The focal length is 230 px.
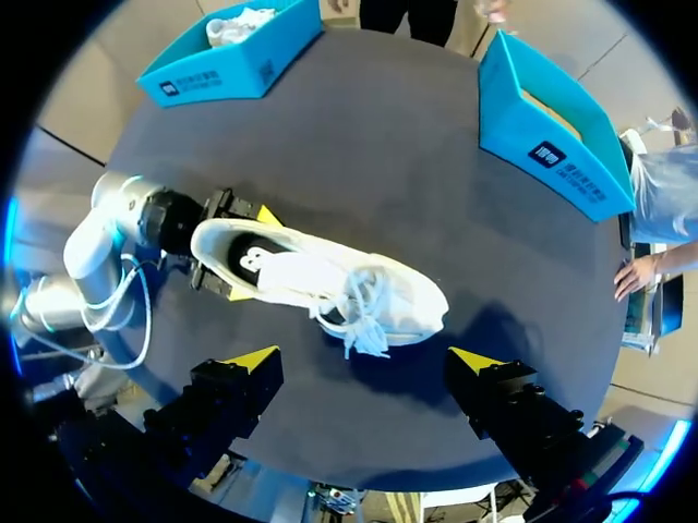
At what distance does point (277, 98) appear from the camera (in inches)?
12.39

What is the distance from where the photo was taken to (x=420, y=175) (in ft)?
1.022

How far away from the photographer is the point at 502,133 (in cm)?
26.3

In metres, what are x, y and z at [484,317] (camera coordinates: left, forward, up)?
(-0.178, 0.300, -0.073)

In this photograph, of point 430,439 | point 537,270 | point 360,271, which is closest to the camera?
point 360,271

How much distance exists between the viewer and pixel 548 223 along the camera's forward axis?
12.47 inches

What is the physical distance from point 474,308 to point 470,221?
128 mm

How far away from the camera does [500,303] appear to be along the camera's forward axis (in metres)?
0.303

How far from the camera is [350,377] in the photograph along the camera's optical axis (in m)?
0.287

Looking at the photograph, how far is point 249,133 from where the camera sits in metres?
0.308

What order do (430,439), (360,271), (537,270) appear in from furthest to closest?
1. (537,270)
2. (430,439)
3. (360,271)

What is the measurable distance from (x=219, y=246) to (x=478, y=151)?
1.341 ft

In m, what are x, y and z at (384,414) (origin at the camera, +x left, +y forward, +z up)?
(-0.029, 0.284, -0.213)

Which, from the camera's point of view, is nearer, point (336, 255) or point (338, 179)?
point (336, 255)

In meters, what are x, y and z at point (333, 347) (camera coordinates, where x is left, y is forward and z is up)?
(0.041, 0.290, -0.105)

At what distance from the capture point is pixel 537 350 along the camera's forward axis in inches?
11.79

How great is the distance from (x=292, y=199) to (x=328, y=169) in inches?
2.68

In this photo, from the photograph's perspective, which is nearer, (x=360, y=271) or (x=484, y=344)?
(x=360, y=271)

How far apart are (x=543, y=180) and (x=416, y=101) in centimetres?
28.1

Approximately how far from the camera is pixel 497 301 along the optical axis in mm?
303

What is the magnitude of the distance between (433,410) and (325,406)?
0.527 feet

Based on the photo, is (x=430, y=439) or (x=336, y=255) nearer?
(x=336, y=255)

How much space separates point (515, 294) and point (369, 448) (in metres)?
0.334
